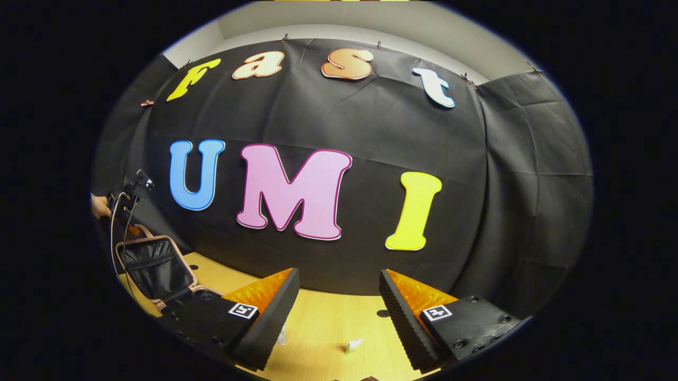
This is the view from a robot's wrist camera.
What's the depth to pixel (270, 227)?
about 515 mm

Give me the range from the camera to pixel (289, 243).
about 526 mm

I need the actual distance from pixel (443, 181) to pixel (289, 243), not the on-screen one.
about 601 mm

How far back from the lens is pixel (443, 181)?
about 546 mm

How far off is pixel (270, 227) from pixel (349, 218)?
about 261 mm

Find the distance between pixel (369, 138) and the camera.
about 517 mm

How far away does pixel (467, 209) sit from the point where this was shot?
about 567 mm

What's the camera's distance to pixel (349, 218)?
about 524 mm

